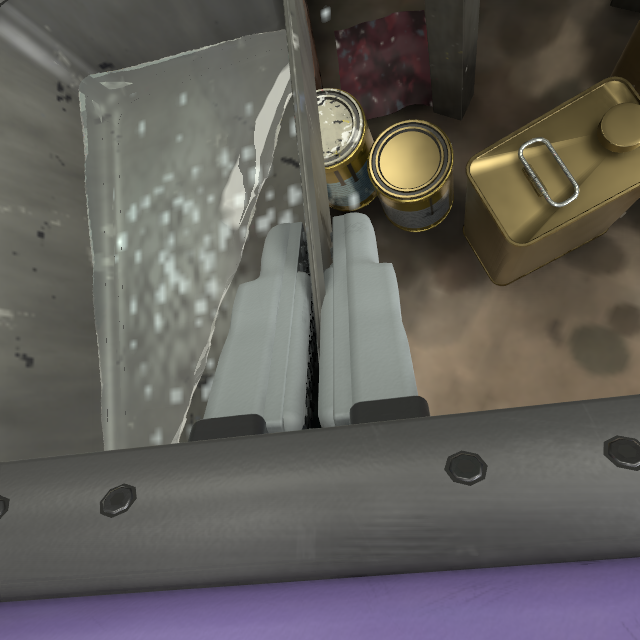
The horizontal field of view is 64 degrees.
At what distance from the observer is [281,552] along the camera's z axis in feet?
0.18

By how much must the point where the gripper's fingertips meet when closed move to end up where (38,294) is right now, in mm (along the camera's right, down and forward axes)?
(-101, 9, 29)

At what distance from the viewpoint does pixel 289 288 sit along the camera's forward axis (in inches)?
4.62

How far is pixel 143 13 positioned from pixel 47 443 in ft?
0.52

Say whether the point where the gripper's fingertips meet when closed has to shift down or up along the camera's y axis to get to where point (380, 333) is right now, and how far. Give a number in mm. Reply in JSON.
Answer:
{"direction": "down", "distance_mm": 20}

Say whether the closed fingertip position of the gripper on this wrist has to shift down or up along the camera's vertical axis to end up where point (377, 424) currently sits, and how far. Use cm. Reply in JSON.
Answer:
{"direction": "down", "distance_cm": 3.1}

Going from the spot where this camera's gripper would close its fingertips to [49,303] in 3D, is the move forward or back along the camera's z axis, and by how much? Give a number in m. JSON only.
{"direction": "forward", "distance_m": 0.032}

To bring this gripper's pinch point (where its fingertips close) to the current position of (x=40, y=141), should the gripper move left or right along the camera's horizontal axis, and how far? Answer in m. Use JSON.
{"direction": "left", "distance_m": 0.108}

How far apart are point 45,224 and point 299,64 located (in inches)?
4.63

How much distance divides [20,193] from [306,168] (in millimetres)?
123

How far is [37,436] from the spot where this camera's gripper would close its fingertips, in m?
0.11

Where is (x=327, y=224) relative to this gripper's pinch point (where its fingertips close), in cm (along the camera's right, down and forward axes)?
(0.1, -1.1, 0.4)

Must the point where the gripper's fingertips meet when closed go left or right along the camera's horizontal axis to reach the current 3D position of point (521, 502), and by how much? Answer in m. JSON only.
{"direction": "right", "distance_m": 0.020}

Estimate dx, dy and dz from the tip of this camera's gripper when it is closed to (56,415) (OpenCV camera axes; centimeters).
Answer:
(-9.2, 5.0, 2.5)

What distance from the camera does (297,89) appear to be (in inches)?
4.94

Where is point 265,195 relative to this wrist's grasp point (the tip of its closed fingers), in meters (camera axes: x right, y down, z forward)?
(-0.022, -0.028, 0.035)

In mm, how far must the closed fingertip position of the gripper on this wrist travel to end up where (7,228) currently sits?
114

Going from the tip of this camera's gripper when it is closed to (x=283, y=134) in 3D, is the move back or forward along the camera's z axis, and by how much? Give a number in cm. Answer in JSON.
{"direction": "forward", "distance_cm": 3.7}

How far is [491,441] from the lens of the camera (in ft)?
0.20

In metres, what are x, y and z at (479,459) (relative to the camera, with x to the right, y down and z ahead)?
(0.019, 0.016, 0.061)
